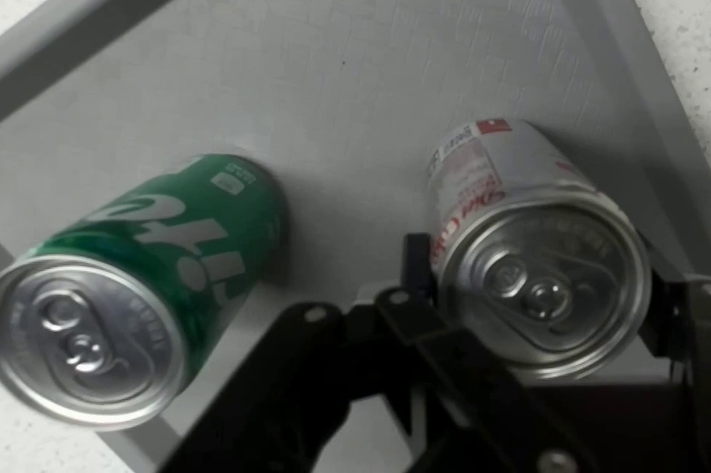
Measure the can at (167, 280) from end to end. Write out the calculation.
True size ≈ 11.1 cm
Opposite edges: (9, 389), (283, 202)
Apparent size = √((283 - 9)² + (389 - 202)²) = 332 px
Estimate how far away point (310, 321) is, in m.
0.115
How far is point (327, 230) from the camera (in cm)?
24.2
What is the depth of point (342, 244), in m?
0.244
